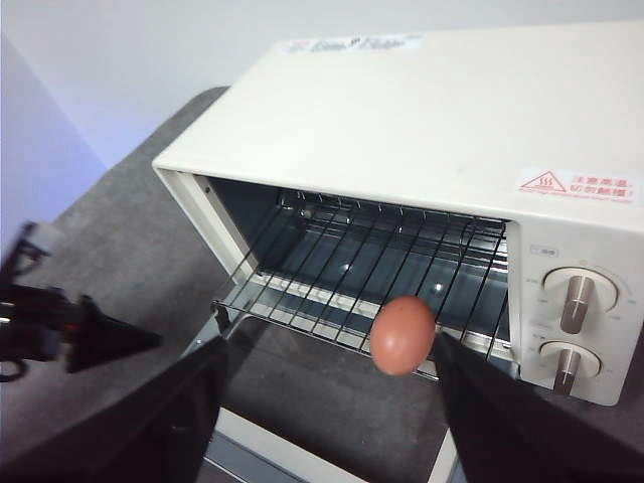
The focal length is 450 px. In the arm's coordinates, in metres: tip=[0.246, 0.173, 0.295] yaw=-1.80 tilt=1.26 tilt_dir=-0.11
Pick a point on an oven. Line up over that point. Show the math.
Oven: pixel (423, 111)
Going straight down, the gripper lands at: (395, 462)
Error right in the picture ≈ 0.049 m
Error up in the picture ≈ 0.227 m
Picture right, in the arm's axes = (cos(yaw), sin(yaw)) = (cos(-1.80), sin(-1.80)) = (-0.227, -0.974)
Picture up, in the arm's axes = (-sin(yaw), cos(yaw)) = (0.974, -0.227)
Move = error right × picture right + error up × picture up = 0.049 × (-0.227, -0.974) + 0.227 × (0.974, -0.227) = (0.210, -0.099) m
Target = tip + move = (0.246, 0.173) + (0.210, -0.099) = (0.456, 0.074) m
Length of the move = √(0.210² + (-0.099)²) = 0.232 m
Lined up before the move (within 0.02 m)? 0.232 ≥ 0.02, so no
